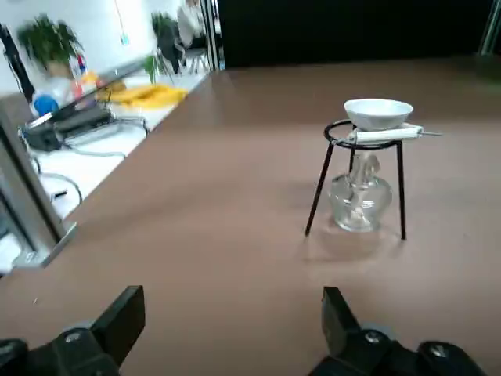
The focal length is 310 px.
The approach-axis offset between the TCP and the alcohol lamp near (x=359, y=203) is 23 centimetres.
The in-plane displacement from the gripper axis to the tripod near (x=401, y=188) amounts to 18 centimetres to the right and 3 centimetres up.
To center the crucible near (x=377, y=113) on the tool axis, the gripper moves 13 centimetres to the right and 11 centimetres up.
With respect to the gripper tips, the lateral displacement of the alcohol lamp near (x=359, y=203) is 14 centimetres to the right.
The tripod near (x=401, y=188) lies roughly 28 centimetres from the fingertips.
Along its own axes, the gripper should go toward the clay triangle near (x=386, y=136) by 14 centimetres to the right and 9 centimetres up.
